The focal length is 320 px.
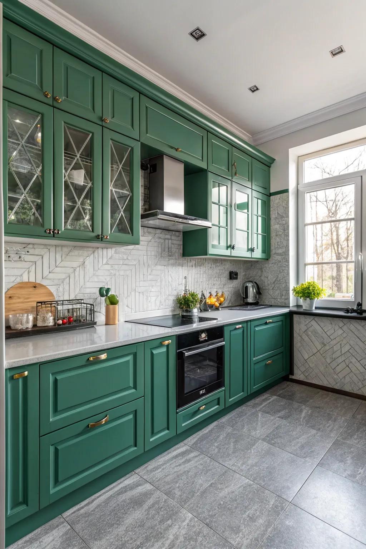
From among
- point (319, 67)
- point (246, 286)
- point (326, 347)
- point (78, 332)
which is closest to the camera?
point (78, 332)

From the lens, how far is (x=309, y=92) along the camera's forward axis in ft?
10.5

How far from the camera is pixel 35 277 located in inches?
83.6

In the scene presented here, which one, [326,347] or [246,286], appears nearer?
[326,347]

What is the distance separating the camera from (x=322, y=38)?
8.07 ft

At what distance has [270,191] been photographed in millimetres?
4070

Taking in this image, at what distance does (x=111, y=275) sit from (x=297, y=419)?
201 centimetres

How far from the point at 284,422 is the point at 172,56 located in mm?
3187

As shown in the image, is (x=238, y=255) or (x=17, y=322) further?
(x=238, y=255)

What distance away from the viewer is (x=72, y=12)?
2.17m

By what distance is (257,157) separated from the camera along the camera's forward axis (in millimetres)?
3812

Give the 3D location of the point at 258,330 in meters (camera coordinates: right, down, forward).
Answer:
(0.75, 0.56, 3.14)

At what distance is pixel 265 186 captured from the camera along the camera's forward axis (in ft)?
13.1

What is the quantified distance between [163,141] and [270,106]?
5.19 feet

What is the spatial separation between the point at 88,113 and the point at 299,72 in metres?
2.01

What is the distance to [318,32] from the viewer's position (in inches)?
94.3

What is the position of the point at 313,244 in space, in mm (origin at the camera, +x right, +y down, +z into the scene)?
(1630, -373, 3957)

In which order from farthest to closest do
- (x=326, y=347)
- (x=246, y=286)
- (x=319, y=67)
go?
(x=246, y=286), (x=326, y=347), (x=319, y=67)

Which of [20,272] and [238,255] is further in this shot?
[238,255]

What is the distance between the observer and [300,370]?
3596 millimetres

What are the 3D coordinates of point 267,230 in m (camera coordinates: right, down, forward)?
(1.08, -0.56, 4.04)

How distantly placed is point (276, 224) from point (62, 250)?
273cm

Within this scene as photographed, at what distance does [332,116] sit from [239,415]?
10.8ft
